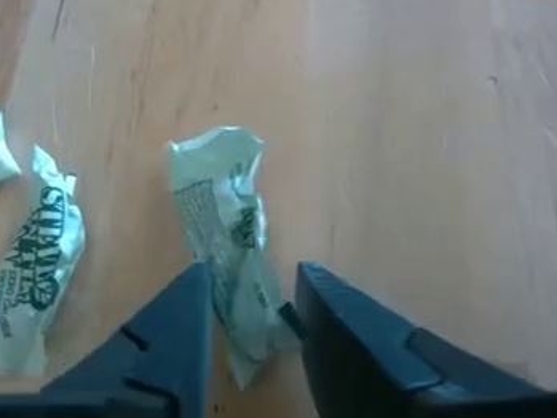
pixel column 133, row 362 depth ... 64 millimeters
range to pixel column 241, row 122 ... 128 millimeters
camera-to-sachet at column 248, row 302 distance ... 99 millimeters
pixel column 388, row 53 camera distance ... 127 millimeters
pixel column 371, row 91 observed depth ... 125 millimeters
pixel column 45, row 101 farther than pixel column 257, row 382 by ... 36 millimeters
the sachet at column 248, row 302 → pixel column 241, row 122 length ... 49 millimeters
